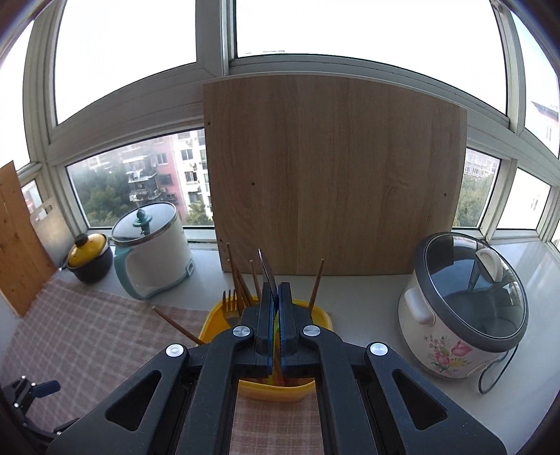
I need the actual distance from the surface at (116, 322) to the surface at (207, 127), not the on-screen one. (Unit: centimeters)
45
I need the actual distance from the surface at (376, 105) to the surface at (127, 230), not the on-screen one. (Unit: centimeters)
55
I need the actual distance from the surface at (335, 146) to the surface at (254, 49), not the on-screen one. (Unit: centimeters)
29
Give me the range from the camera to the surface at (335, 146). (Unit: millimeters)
348
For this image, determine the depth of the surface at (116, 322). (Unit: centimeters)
35
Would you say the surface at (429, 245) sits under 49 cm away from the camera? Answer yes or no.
yes
